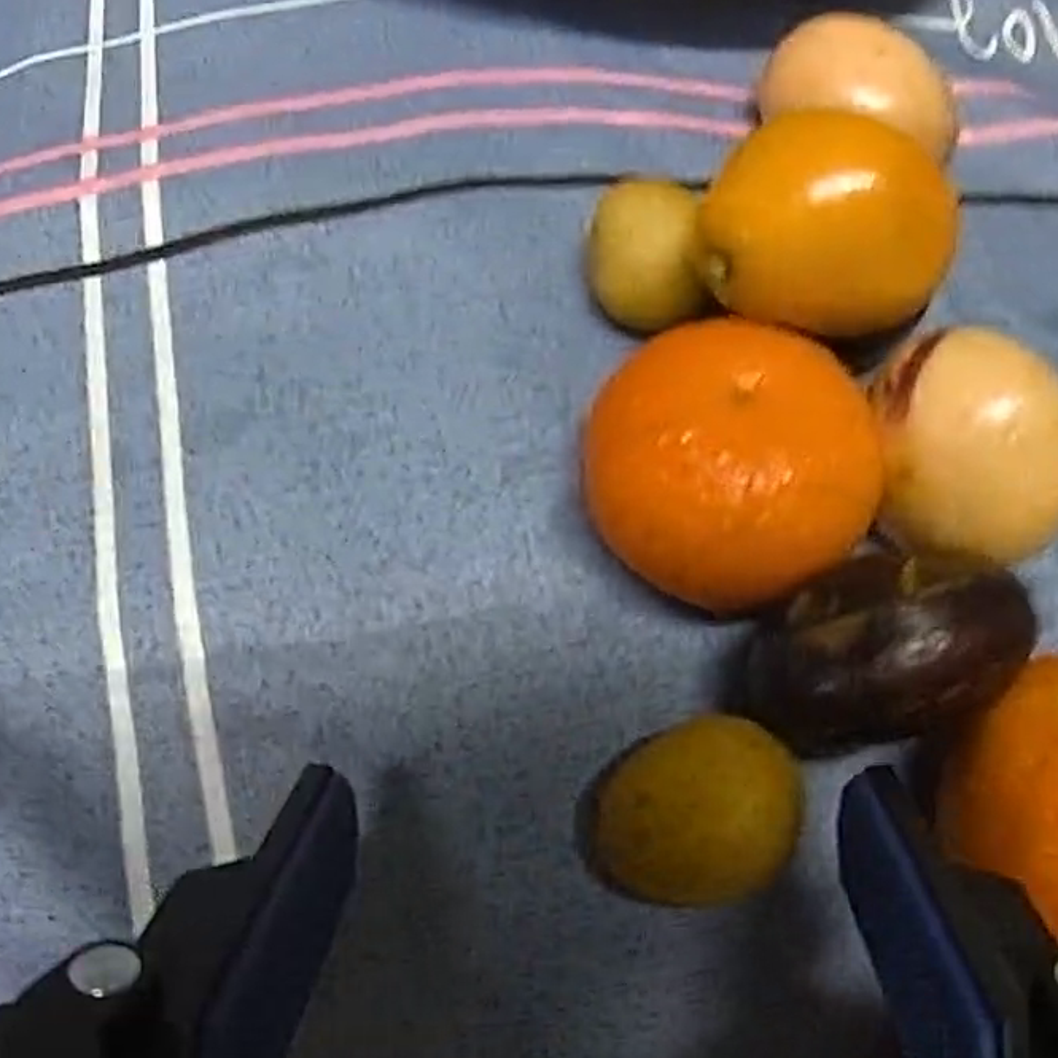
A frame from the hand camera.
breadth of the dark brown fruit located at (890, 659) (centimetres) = 3
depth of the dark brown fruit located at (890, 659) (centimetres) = 13
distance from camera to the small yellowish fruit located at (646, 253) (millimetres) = 163
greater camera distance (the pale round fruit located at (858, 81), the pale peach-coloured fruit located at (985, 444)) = pale round fruit
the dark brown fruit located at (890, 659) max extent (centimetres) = 4
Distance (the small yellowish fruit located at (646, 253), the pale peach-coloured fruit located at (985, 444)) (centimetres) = 7
